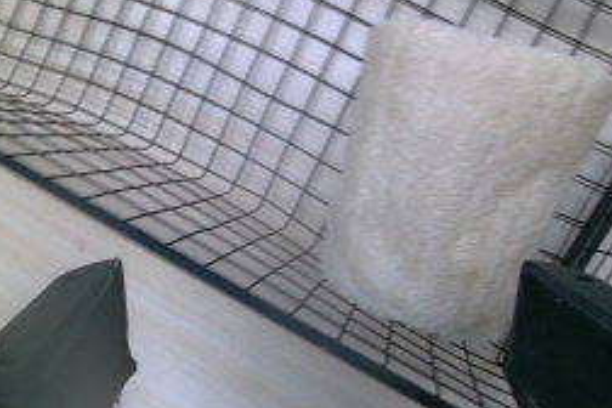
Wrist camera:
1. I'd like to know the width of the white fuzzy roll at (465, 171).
around 56 mm
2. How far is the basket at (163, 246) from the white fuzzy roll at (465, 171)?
around 77 mm
